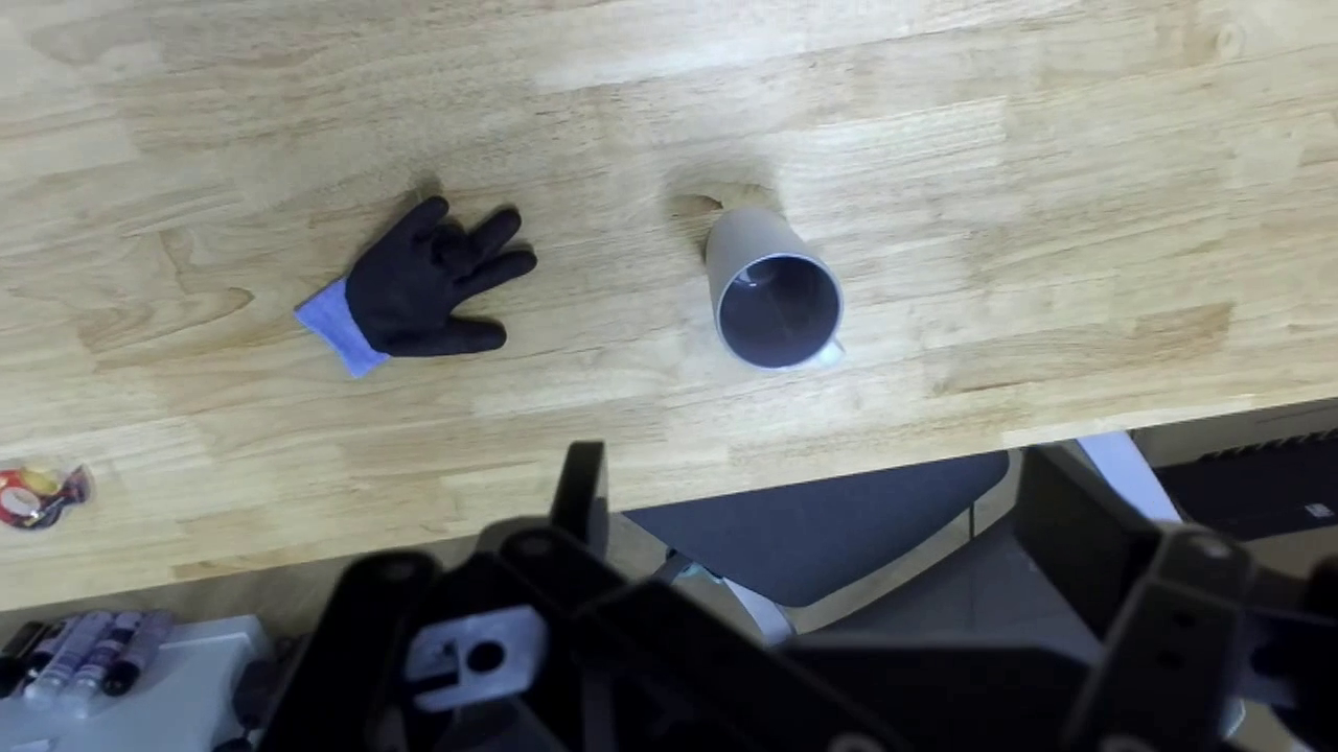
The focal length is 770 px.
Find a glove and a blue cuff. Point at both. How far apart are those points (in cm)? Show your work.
Glove: at (378, 314), depth ≈ 59.7 cm
Blue cuff: at (322, 314), depth ≈ 60.3 cm
Difference in the image plane ≈ 4.7 cm
Depth difference = 60.3 - 59.7 = 0.6 cm
Distance = √(difference in the image plane² + depth difference²) = √(4.7² + 0.6²) = 4.7 cm
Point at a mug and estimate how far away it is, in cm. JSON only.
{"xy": [778, 304], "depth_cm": 58.5}
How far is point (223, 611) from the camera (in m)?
1.67
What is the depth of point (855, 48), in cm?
54.4
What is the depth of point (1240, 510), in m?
1.49
